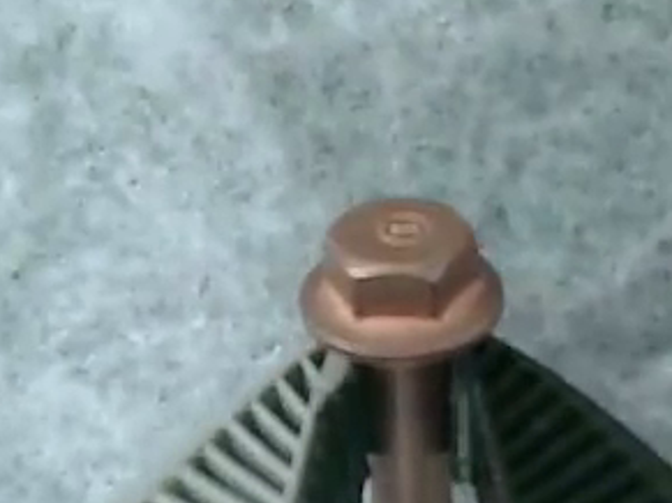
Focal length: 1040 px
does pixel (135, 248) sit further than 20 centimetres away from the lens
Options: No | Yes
No
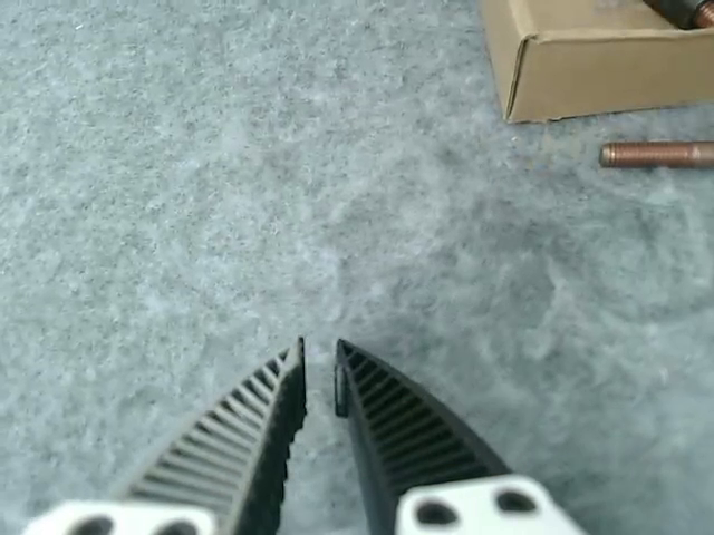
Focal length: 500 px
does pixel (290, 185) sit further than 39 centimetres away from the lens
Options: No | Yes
No
